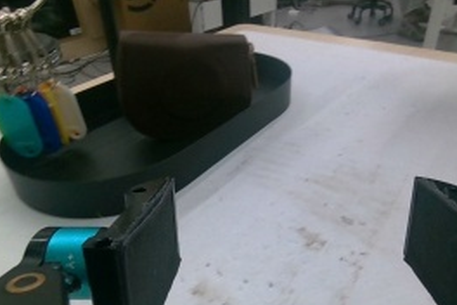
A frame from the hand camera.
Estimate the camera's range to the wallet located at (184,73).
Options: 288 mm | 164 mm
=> 288 mm
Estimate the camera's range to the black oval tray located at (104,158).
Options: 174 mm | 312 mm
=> 312 mm
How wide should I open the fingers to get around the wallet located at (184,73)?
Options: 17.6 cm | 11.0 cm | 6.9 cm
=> 11.0 cm
